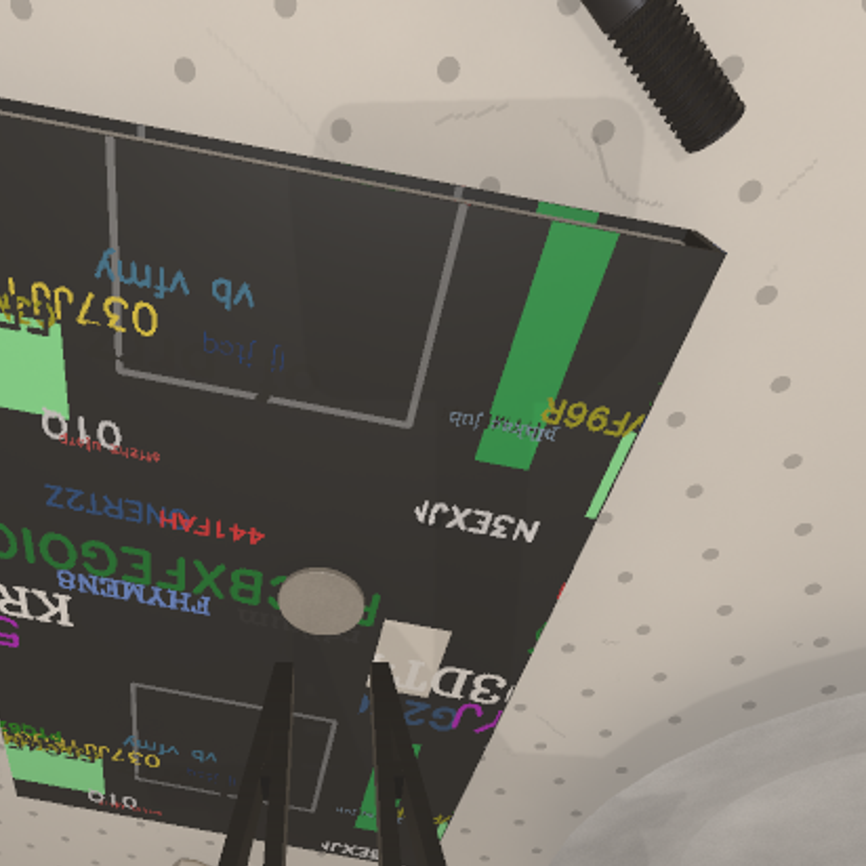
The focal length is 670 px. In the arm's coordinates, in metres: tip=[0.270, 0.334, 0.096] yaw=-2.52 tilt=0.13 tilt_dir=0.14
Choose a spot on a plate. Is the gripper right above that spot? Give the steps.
Plate: pixel (795, 862)
Where the gripper would land: (340, 610)
Offset right in the picture: about 0.159 m
Offset up in the picture: about -0.119 m
Picture right, in the arm's axes = (cos(yaw), sin(yaw)) = (cos(-2.52), sin(-2.52)) = (-0.813, -0.582)
Picture up, in the arm's axes = (-sin(yaw), cos(yaw)) = (0.582, -0.813)
Move = offset right * picture right + offset up * picture up = 0.159 * (-0.813, -0.582) + (-0.119) * (0.582, -0.813) = (-0.199, 0.004) m
Target = tip + move = (0.270, 0.334) + (-0.199, 0.004) = (0.071, 0.338) m
Distance to move = sqrt((-0.199)^2 + 0.004^2) = 0.199 m
Lined up (within 0.02 m)? 0.199 >= 0.02, so no
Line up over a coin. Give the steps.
Coin: pixel (320, 602)
Where the gripper would land: (340, 610)
Offset right in the picture: about -0.005 m
Offset up in the picture: about 0.003 m
Picture right, in the arm's axes = (cos(yaw), sin(yaw)) = (cos(-2.52), sin(-2.52)) = (-0.813, -0.582)
Picture up, in the arm's axes = (-sin(yaw), cos(yaw)) = (0.582, -0.813)
Move = offset right * picture right + offset up * picture up = -0.005 * (-0.813, -0.582) + 0.003 * (0.582, -0.813) = (0.006, 0.000) m
Target = tip + move = (0.270, 0.334) + (0.006, 0.000) = (0.276, 0.334) m
Distance to move = sqrt(0.006^2 + 0.000^2) = 0.006 m
Already lined up (within 0.02 m)? 0.006 < 0.02, so yes
